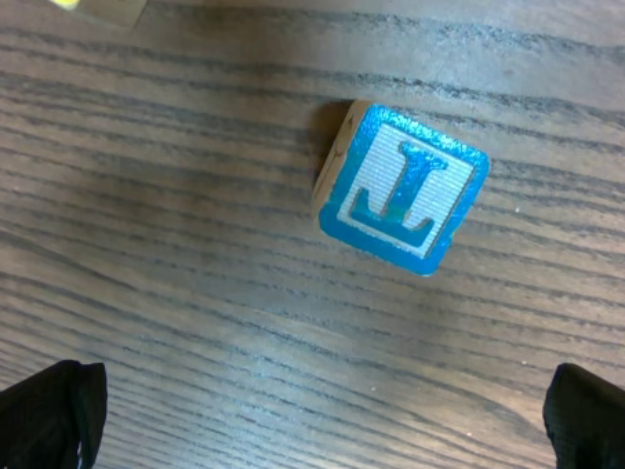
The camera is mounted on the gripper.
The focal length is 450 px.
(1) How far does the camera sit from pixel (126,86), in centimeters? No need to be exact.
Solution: 12 centimeters
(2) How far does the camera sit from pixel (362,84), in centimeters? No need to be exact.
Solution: 12 centimeters
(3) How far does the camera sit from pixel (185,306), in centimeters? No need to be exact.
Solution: 14 centimeters
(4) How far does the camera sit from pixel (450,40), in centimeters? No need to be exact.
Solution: 11 centimeters
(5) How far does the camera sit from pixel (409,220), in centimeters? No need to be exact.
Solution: 10 centimeters
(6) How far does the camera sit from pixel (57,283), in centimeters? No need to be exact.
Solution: 13 centimeters
